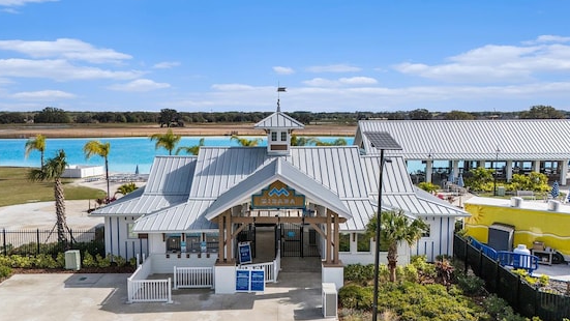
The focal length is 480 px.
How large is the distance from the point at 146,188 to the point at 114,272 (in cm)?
410

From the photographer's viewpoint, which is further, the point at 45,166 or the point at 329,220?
the point at 45,166

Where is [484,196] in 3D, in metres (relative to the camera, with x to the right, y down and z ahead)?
(15.52, 2.79, 37.67)

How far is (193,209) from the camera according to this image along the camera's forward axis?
20333 mm

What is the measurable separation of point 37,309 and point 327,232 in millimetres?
10548

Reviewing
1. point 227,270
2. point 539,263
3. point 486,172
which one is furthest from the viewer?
point 486,172

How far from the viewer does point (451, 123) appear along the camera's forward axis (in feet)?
149

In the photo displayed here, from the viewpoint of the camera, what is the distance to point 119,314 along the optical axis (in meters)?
15.8

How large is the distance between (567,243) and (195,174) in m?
16.8

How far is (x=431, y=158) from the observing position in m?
40.9

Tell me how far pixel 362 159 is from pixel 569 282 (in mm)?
9915

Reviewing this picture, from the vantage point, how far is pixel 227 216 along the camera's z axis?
17862 millimetres

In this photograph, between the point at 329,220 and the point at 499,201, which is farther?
the point at 499,201

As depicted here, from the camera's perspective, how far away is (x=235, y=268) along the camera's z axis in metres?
17.8

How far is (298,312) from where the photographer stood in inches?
631

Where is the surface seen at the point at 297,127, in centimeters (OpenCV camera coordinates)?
(59, -156, 2306)

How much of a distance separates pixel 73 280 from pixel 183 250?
458 cm

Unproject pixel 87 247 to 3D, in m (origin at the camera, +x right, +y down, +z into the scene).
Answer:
(-9.09, 4.02, 21.72)

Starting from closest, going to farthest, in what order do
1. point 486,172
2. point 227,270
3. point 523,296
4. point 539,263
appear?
point 523,296, point 227,270, point 539,263, point 486,172

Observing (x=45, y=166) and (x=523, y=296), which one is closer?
(x=523, y=296)

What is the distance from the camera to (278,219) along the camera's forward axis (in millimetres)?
18038

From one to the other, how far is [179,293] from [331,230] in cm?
620

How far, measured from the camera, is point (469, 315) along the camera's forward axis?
15.1m
